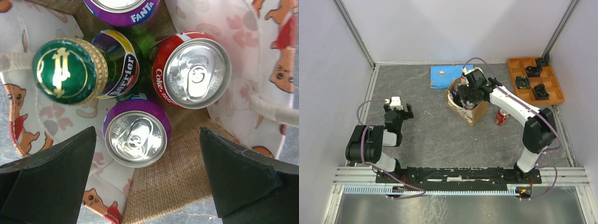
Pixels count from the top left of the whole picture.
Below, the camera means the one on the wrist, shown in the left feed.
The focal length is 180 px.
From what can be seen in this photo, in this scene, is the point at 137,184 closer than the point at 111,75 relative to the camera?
No

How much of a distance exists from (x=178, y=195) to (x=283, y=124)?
0.291ft

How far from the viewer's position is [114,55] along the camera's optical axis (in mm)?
124

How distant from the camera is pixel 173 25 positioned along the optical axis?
0.229 m

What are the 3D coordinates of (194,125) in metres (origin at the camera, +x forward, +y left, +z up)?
(0.254, -0.064, -0.017)

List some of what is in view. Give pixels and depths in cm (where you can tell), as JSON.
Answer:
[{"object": "cream handle", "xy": [264, 109], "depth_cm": 12.3}, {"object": "Coke can", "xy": [198, 75], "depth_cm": 13.8}, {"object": "purple can", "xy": [135, 139], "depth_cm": 15.3}, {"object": "green-capped bottle", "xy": [70, 70]}]

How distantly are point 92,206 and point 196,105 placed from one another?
0.372 feet

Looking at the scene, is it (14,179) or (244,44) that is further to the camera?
(244,44)

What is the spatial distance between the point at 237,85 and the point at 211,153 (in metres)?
0.071

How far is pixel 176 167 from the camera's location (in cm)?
17.0

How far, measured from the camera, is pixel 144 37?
0.232 m

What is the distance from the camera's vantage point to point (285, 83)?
108mm

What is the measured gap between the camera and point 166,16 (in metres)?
0.224

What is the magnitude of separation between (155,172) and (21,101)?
126 mm

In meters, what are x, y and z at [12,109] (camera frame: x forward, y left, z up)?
(0.119, 0.091, 0.002)

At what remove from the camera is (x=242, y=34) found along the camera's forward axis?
0.136 metres

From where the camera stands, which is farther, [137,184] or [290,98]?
[137,184]

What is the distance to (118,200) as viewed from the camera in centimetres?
15.5
